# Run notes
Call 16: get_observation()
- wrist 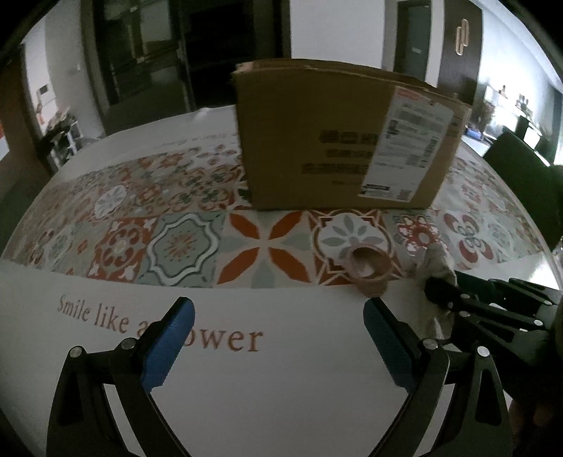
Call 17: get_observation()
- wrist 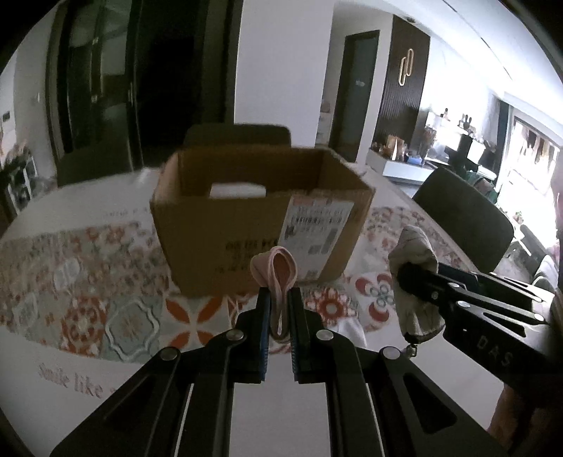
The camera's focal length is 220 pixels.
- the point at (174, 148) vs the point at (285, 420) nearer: the point at (285, 420)
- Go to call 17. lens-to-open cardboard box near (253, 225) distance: 20.9 centimeters
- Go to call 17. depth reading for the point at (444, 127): 221.4 centimeters
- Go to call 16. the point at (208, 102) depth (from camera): 133.1 centimeters
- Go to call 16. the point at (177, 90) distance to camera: 54.5 centimeters
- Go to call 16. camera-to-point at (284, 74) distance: 12.6 centimeters
